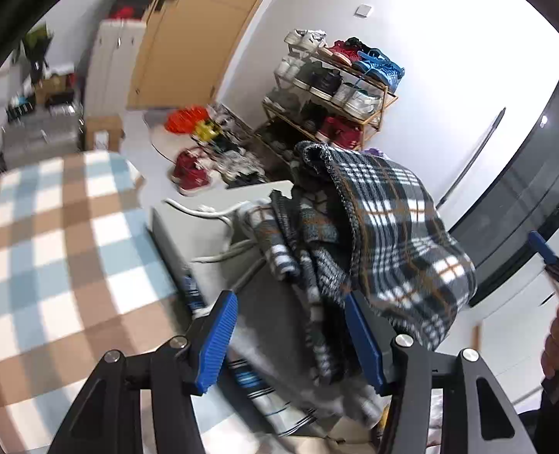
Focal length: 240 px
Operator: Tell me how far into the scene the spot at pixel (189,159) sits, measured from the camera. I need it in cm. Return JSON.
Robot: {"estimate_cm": 103.8}
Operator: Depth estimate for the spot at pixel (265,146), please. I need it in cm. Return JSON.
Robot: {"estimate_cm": 140.0}
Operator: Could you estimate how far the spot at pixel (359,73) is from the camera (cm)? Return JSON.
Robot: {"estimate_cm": 85.4}
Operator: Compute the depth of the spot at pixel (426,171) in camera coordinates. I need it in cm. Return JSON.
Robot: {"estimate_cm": 98.2}
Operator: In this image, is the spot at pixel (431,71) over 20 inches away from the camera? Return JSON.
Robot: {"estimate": true}
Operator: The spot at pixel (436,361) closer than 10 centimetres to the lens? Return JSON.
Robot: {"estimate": true}
